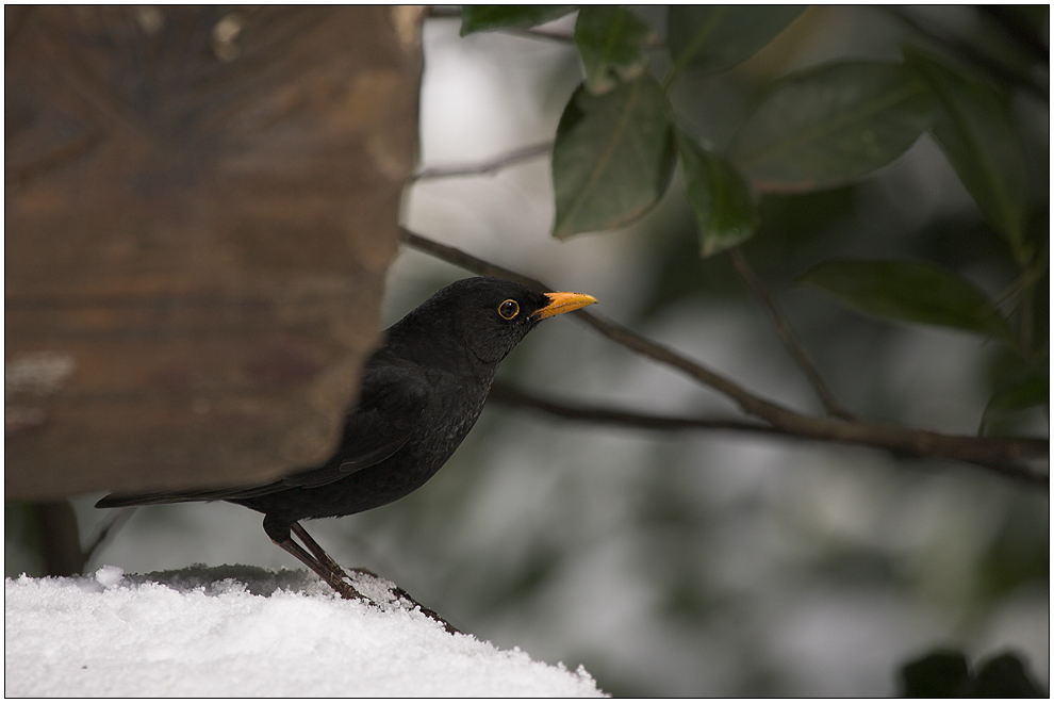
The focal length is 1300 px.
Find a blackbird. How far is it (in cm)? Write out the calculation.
Location: (398, 413)
Edge pixels: (266, 528), (581, 294)
Size in pixels = sqrt((581 - 266)**2 + (528 - 294)**2) = 392 px
Physical size ~ 17.5 cm
Distance from the camera = focal length * physical size / size in pixels = 1300 * 17.5 / 392 = 58.0 cm
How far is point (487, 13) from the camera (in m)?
0.527
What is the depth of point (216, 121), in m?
0.405
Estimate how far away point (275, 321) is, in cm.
41.9
